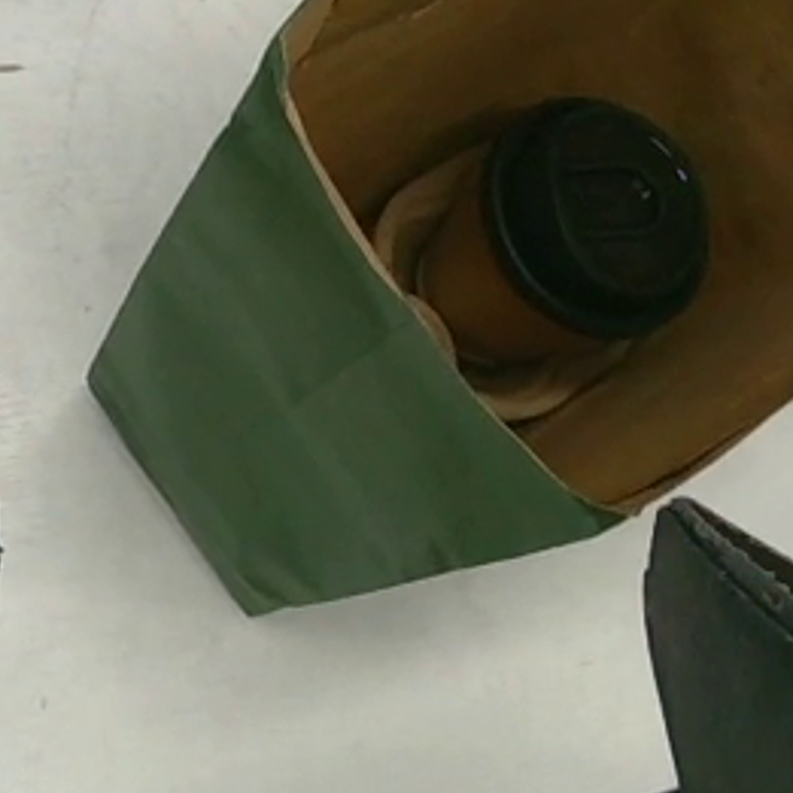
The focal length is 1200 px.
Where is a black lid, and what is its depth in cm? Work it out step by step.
Location: (597, 208)
Opposite edges: (566, 100), (630, 335)
Apparent size = sqrt((630 - 566)^2 + (335 - 100)^2) = 244 px
Actual size: about 8.2 cm
Distance from the camera = focal length * actual size / apparent size = 1200 * 8.2 / 244 = 40.3 cm
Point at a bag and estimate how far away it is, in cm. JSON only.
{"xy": [302, 396], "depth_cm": 28.6}
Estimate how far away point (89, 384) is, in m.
0.448
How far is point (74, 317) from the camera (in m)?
0.464
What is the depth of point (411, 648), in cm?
48.0
